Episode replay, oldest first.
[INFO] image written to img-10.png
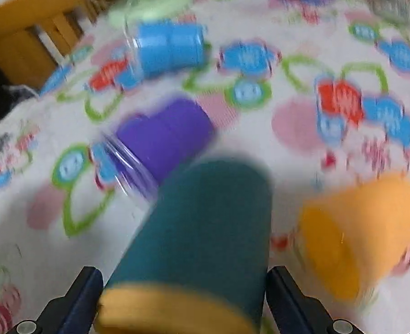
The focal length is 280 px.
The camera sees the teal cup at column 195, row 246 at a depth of 9.6 cm.
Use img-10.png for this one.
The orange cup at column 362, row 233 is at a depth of 11.9 cm.
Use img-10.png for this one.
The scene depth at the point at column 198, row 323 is 7.3 cm.
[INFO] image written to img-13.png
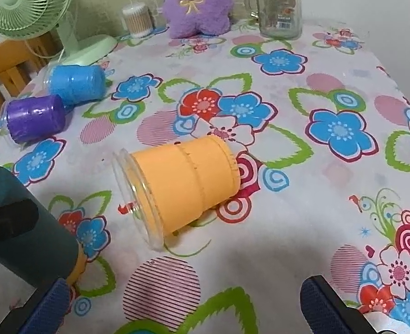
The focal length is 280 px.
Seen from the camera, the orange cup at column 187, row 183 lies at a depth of 18.6 cm.
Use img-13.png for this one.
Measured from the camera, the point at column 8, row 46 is 58.7 cm away.
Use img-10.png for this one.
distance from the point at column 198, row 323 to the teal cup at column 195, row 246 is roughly 2.9 cm
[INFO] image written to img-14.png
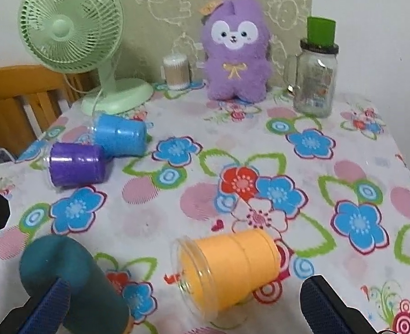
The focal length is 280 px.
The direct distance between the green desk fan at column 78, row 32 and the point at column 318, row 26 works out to 41.2 cm.
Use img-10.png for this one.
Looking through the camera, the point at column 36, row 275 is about 21.6 cm away.
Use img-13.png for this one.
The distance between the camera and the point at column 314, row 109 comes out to 30.4 cm.
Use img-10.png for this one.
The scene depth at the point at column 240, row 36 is 34.9 cm.
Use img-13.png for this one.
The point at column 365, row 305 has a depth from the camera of 15.5 cm.
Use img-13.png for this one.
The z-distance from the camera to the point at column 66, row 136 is 34.8 cm.
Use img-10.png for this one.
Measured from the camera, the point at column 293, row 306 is 8.1 cm away.
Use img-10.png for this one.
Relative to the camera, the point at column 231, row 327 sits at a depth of 7.6 cm.
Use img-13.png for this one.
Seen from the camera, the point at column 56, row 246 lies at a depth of 17.8 cm.
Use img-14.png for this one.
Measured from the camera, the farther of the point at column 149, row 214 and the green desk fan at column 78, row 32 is the green desk fan at column 78, row 32.
